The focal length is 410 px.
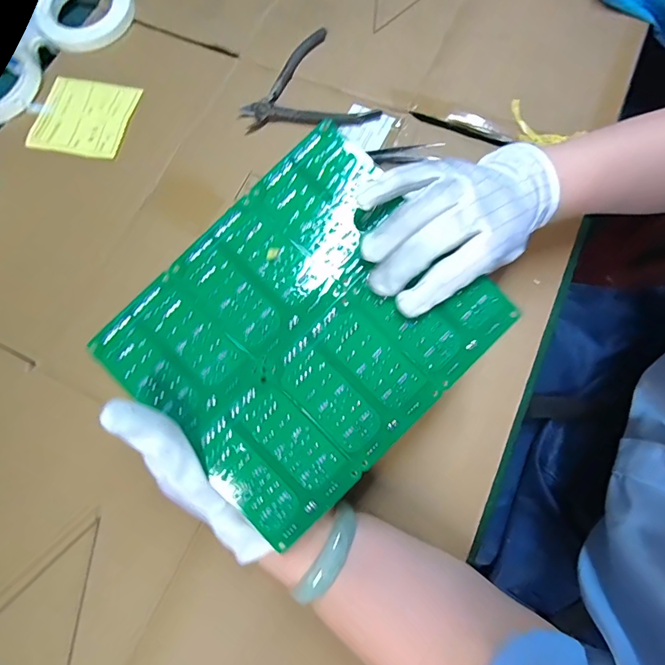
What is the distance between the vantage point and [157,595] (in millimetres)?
330

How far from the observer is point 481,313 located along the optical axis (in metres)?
0.259

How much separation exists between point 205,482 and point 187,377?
2.53 inches

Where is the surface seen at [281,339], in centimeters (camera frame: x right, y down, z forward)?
(-3.1, 0.4, 25.8)

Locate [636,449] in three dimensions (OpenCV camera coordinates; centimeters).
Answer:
(22.0, 8.5, 30.0)

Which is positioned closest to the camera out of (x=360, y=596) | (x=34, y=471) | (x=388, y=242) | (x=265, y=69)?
(x=388, y=242)

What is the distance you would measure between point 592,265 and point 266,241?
997 mm

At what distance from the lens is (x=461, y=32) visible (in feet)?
1.621

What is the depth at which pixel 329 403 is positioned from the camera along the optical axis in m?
0.256

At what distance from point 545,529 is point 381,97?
49.0 cm

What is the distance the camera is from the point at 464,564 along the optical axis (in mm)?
310

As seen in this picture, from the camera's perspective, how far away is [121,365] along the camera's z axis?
25.8 cm

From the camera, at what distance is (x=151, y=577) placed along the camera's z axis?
1.100 feet

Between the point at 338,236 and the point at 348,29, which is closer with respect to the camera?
the point at 338,236

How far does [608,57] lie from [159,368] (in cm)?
59.0

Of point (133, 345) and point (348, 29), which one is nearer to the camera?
point (133, 345)

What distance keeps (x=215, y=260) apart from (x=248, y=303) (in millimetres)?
34

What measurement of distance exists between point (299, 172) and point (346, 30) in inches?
12.98

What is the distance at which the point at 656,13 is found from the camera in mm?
463

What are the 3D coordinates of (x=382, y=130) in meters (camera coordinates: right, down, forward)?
(0.053, -0.216, 0.443)

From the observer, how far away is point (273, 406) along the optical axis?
0.843ft

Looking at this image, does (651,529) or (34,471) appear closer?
(651,529)

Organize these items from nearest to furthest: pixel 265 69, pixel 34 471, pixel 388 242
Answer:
pixel 388 242 < pixel 34 471 < pixel 265 69
